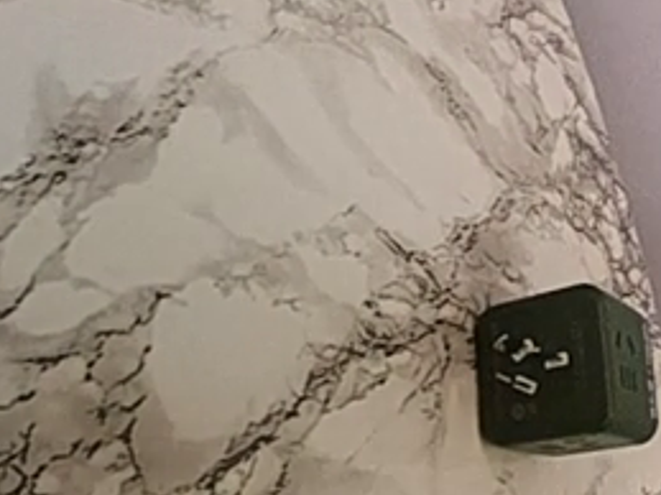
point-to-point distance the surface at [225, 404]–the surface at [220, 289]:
1.3 inches
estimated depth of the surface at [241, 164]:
10.5 inches
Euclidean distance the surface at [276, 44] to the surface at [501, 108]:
6.5 inches
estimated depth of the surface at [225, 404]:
9.2 inches
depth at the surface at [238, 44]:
11.1 inches
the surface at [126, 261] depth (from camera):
8.7 inches
